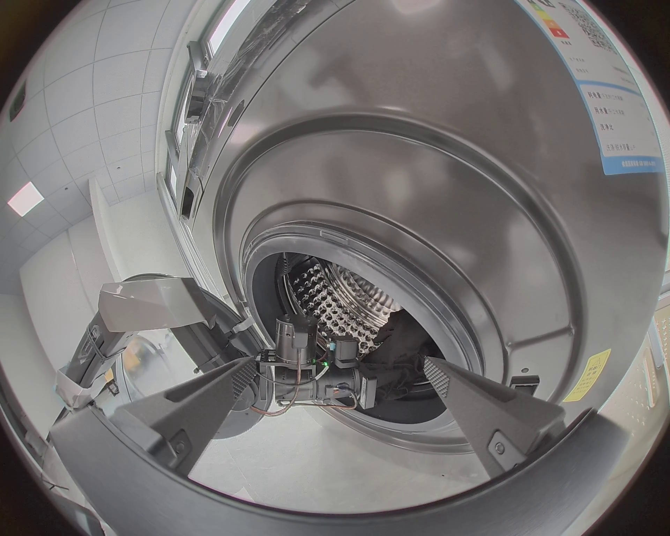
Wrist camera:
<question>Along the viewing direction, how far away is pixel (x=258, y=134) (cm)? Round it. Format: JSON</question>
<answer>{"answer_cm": 10}</answer>
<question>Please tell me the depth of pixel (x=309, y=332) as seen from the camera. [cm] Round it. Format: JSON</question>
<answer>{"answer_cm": 21}</answer>
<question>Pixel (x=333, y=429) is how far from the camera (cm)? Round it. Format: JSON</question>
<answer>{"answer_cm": 44}</answer>
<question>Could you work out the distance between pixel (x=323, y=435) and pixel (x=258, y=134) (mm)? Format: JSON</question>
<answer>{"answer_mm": 749}</answer>
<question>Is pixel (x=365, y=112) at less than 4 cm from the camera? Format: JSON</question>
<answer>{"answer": false}</answer>
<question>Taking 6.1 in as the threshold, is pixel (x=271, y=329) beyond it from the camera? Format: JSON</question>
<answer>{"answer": true}</answer>
